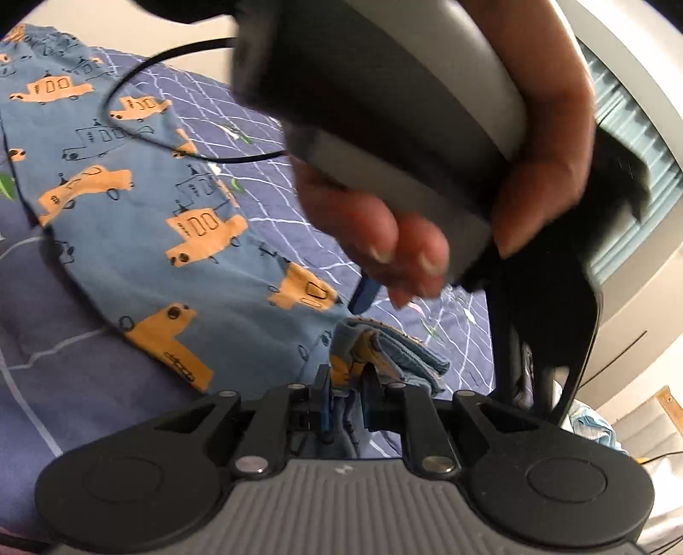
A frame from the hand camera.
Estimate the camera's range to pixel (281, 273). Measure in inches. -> about 9.2 in
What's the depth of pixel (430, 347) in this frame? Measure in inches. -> about 12.0 in
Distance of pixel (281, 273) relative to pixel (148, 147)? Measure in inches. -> about 6.3 in
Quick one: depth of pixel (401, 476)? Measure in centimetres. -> about 5.4 cm
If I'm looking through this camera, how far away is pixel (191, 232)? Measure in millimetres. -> about 191 mm
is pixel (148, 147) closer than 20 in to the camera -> yes
